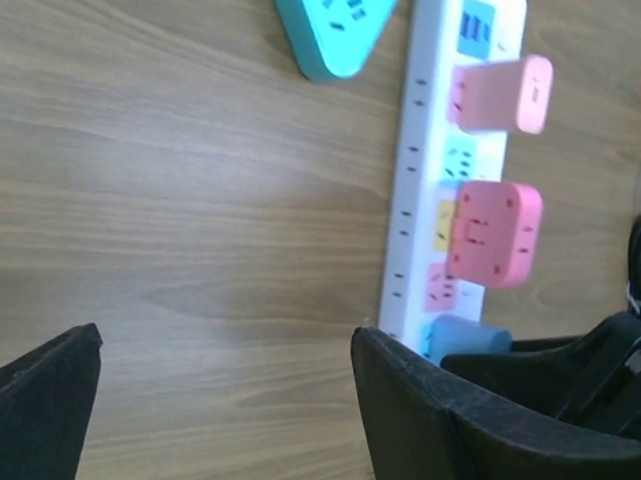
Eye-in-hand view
> After a pan to centre the pink plug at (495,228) that goes twice as far as needed, on which side of centre does the pink plug end up, left or right?
(A) right
(B) left
(B) left
> Turning the camera which way, left or right, would succeed in moving the pink plug toward the centre of the frame?
(A) right
(B) left
(A) right
> To centre the power strip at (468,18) in the next shot, should the wrist yaw right or left?
(A) left
(B) right
(B) right
> Sweeping a ruler's edge top-to-bottom across the picture, which object does it meet first, the power strip or the pink plug?
(A) the power strip
(B) the pink plug
(A) the power strip
> If the gripper moved a little to the right in this view, would it get closer to the power strip?
(A) yes
(B) no
(A) yes
